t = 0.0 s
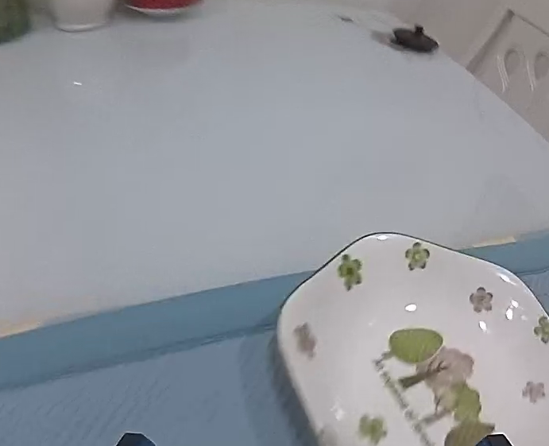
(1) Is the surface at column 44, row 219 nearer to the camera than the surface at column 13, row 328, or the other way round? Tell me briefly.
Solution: The surface at column 13, row 328 is closer.
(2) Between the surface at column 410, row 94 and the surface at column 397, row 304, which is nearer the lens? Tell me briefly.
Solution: The surface at column 397, row 304 is nearer.
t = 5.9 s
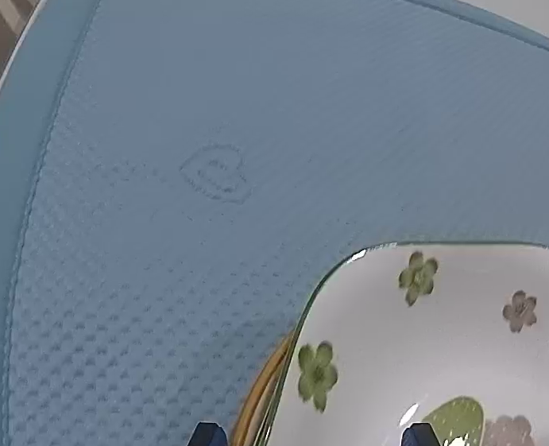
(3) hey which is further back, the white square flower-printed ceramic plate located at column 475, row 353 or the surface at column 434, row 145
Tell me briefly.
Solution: The more distant is the surface at column 434, row 145.
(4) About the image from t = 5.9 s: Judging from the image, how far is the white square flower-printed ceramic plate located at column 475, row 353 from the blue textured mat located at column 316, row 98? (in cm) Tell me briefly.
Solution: Somewhere around 16 centimetres.
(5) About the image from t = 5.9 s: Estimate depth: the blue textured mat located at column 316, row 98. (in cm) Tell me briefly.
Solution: That's 26 centimetres.
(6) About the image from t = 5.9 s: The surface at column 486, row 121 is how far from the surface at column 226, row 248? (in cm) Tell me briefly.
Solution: Around 20 centimetres, point to point.
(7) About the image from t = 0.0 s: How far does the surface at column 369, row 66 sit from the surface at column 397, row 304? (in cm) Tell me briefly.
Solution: Around 43 centimetres.
